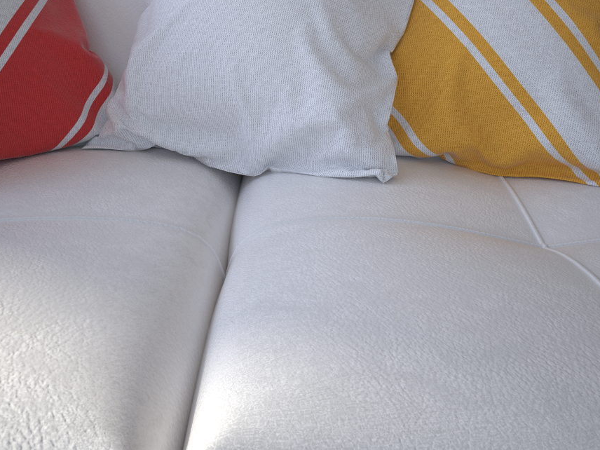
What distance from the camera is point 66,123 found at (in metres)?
1.00

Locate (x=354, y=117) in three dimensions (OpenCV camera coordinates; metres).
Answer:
(0.08, -0.16, 0.91)

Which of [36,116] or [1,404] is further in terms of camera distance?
[36,116]

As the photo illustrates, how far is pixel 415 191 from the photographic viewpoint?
2.90ft

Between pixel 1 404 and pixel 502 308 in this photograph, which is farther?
pixel 502 308

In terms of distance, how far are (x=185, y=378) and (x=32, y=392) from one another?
0.46ft

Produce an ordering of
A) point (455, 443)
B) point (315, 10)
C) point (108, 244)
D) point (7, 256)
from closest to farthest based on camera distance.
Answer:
point (455, 443), point (7, 256), point (108, 244), point (315, 10)

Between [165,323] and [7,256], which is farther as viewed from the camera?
[7,256]

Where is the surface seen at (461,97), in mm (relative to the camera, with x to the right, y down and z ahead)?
(245, -194, 945)

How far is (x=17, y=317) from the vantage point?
0.55 meters

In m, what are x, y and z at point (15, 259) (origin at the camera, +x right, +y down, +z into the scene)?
(-0.30, 0.04, 0.66)

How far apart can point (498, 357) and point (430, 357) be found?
59 millimetres

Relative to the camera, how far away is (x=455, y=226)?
0.81 m

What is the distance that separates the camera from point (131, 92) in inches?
39.0

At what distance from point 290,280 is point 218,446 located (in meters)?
0.22

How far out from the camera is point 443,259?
2.23ft

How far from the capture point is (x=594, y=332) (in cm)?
58

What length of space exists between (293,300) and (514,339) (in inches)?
8.0

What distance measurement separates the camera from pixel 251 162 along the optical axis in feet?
3.22

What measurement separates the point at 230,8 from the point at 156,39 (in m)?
0.14

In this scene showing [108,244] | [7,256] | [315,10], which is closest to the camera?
[7,256]

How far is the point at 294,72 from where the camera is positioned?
905 millimetres

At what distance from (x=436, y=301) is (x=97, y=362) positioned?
31 cm
